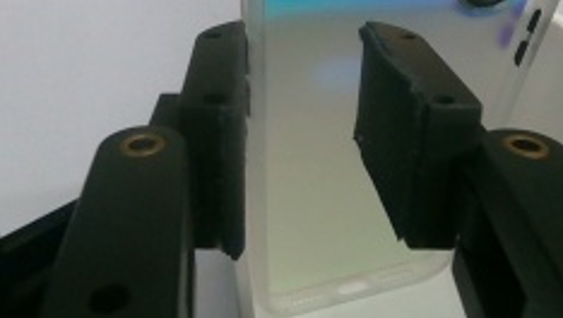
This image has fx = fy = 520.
Say which is more distant from the camera: the phone case at pixel 309,95 or point 525,213.
Answer: The phone case at pixel 309,95.
Q: distance between the phone case at pixel 309,95 and point 523,314? A rough figure will do. Spell it out.
Answer: Three inches.
Does point 188,32 appear closer to the camera than point 328,109 in this picture? Reply YES or NO.
Answer: NO.
